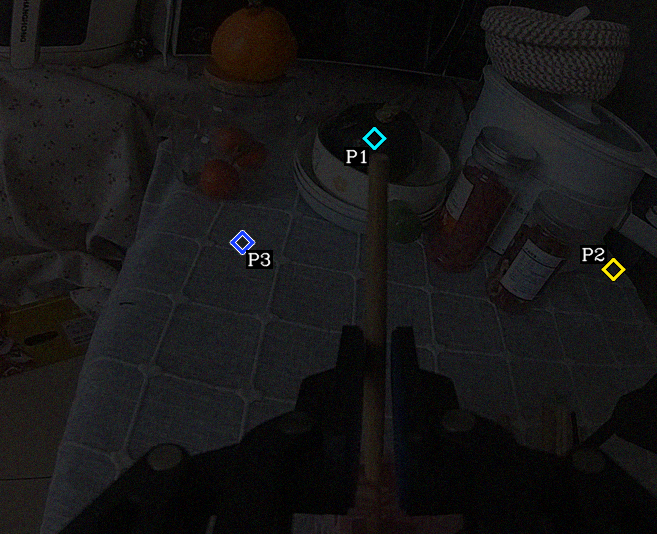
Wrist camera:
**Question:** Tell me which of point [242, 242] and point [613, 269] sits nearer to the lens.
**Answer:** Point [242, 242].

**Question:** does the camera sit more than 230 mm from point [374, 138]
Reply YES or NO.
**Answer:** YES.

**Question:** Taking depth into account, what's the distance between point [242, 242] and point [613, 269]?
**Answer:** 490 mm.

